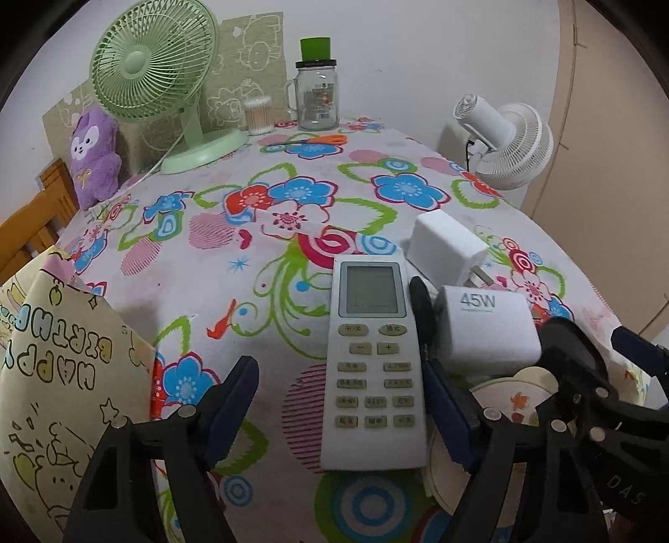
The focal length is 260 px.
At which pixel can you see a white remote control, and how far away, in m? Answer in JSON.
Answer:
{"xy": [374, 364], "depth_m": 0.108}

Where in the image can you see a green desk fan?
(157, 79)

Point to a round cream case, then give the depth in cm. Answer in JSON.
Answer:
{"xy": [512, 401], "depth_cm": 9.0}

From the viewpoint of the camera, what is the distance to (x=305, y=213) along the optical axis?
0.218m

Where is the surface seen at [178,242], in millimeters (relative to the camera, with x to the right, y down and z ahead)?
(-147, -46, 203)

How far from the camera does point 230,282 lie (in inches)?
6.66

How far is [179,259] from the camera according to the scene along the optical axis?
0.618 feet

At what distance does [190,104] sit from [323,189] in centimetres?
31.2

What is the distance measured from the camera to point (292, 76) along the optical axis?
0.399m

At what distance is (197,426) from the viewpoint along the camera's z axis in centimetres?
6.5

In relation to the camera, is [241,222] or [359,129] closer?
[241,222]

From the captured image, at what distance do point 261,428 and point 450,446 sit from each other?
0.086m

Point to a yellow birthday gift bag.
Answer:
[54,368]

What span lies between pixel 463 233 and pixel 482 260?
0.82 inches

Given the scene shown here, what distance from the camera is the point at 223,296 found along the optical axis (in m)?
0.161

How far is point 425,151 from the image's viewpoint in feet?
1.071

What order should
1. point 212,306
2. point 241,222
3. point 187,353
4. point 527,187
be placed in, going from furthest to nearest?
point 527,187, point 241,222, point 212,306, point 187,353

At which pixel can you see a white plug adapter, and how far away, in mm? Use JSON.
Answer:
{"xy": [447, 251], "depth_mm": 140}

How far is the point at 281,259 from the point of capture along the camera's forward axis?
0.181 m

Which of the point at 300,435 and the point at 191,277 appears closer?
the point at 300,435

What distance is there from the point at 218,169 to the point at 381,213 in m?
0.253

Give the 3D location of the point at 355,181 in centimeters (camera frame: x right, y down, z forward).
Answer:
(1.9, -11.7, 25.5)
